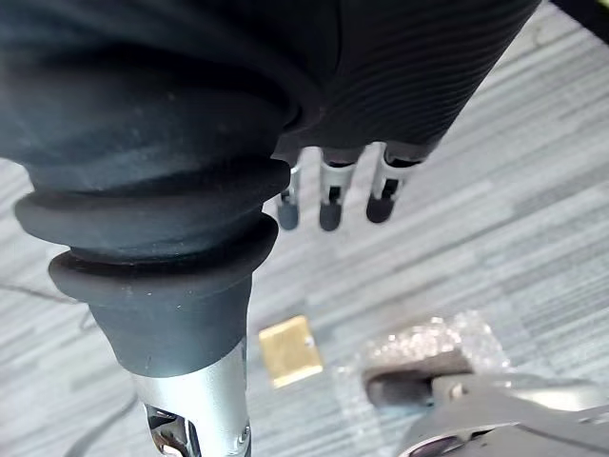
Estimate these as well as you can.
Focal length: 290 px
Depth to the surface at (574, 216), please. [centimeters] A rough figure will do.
56 centimeters
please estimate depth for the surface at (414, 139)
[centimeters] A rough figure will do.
9 centimeters
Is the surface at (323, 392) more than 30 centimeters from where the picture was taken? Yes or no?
yes
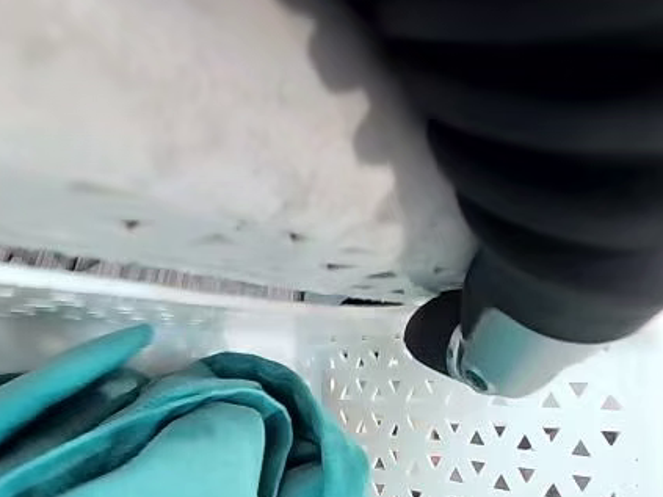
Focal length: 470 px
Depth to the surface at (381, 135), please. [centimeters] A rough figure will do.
7 centimeters
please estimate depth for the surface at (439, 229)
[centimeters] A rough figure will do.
8 centimeters
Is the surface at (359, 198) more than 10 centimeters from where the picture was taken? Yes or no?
no
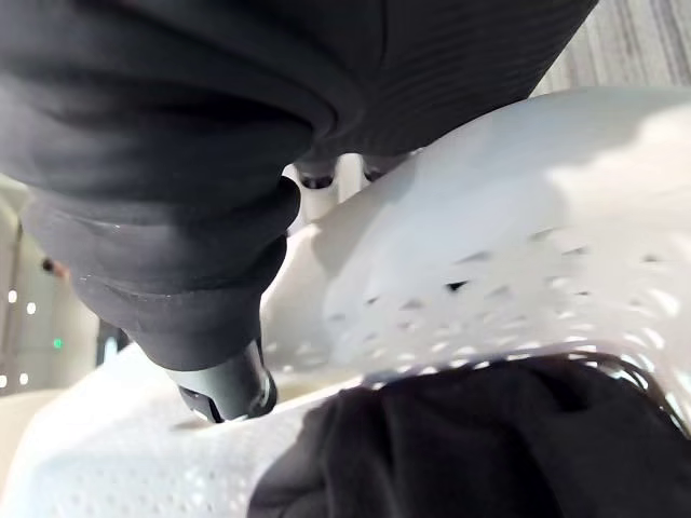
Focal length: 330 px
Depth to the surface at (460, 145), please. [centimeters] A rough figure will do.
6 centimeters
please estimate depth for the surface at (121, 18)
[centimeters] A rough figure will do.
4 centimeters
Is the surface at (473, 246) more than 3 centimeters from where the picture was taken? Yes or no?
yes
